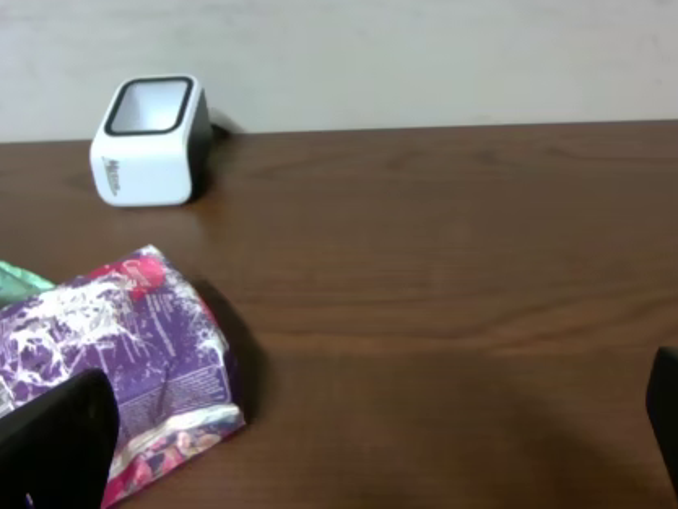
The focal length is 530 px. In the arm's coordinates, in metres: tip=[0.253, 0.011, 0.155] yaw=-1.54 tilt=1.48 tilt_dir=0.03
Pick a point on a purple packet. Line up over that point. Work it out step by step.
Purple packet: at (122, 322)
Where the gripper would land: below the image
Gap right in the image: about -0.125 m
Gap up in the image: about 0.130 m
Image right, in the arm's axes = (cos(yaw), sin(yaw)) = (cos(-1.54), sin(-1.54)) = (0.031, -1.000)
Image up, in the arm's axes = (-sin(yaw), cos(yaw)) = (1.000, 0.031)
Move = gap right * image right + gap up * image up = -0.125 * (0.031, -1.000) + 0.130 * (1.000, 0.031) = (0.126, 0.129) m
New position = tip + move = (0.253, 0.011) + (0.126, 0.129) = (0.379, 0.140) m
Distance to move = sqrt(0.126^2 + 0.129^2) = 0.180 m
Lined up already (within 0.02 m)? 0.180 >= 0.02, so no
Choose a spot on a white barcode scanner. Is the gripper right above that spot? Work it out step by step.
White barcode scanner: at (148, 153)
Where the gripper would land: below the image
Gap right in the image: about -0.192 m
Gap up in the image: about 0.344 m
Image right, in the arm's axes = (cos(yaw), sin(yaw)) = (cos(-1.54), sin(-1.54)) = (0.031, -1.000)
Image up, in the arm's axes = (-sin(yaw), cos(yaw)) = (1.000, 0.031)
Move = gap right * image right + gap up * image up = -0.192 * (0.031, -1.000) + 0.344 * (1.000, 0.031) = (0.338, 0.203) m
New position = tip + move = (0.253, 0.011) + (0.338, 0.203) = (0.591, 0.214) m
Distance to move = sqrt(0.338^2 + 0.203^2) = 0.394 m
Lined up (within 0.02 m)? 0.394 >= 0.02, so no
